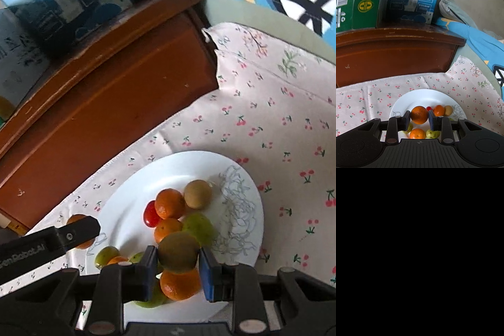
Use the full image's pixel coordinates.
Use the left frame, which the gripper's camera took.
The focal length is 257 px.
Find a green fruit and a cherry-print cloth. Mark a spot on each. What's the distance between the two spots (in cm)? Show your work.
Green fruit: at (198, 227), depth ≈ 21.7 cm
Cherry-print cloth: at (335, 167), depth ≈ 20.7 cm
Gap in the image plane ≈ 14.1 cm
Depth gap = 21.7 - 20.7 = 1.0 cm
Distance = sqrt(gap in the image plane^2 + depth gap^2) = sqrt(14.1^2 + 1.0^2) = 14.1 cm
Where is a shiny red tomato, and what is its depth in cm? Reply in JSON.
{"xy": [150, 214], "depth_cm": 26.4}
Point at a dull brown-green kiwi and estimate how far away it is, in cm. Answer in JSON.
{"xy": [178, 251], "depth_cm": 13.4}
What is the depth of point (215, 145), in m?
0.305
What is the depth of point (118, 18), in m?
0.323
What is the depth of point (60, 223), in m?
0.379
